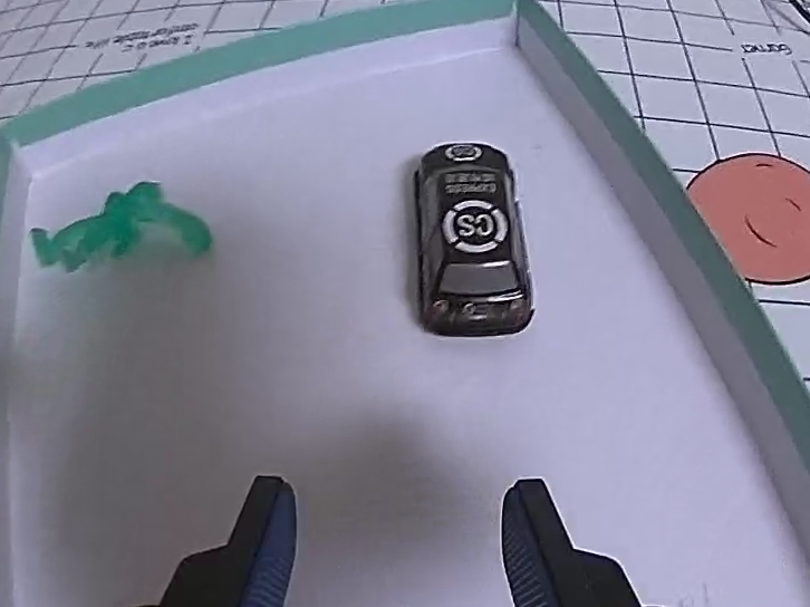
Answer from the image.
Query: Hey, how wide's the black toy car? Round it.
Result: 3 centimetres
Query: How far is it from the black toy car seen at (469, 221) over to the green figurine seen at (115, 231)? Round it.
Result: 12 centimetres
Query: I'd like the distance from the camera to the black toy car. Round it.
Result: 19 centimetres
